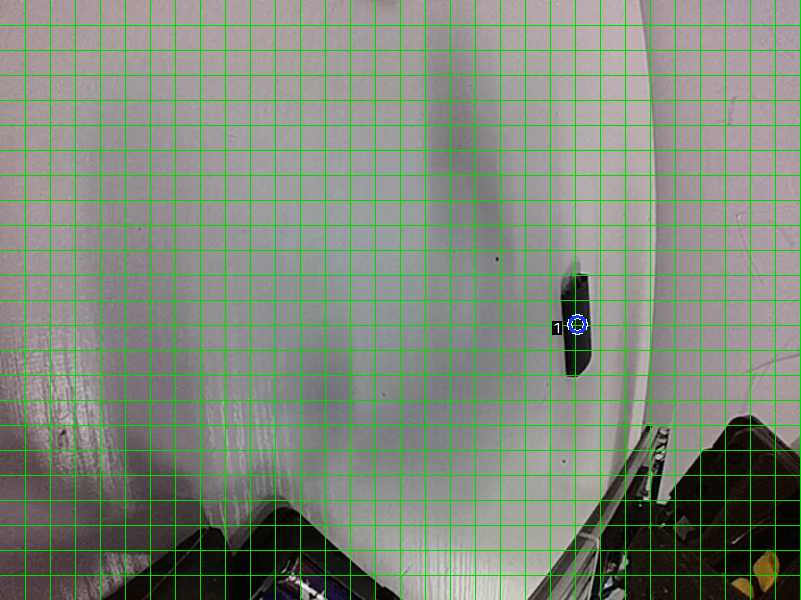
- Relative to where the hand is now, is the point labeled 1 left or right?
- right
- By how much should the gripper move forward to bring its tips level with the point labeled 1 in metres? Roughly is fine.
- ~0.19 metres
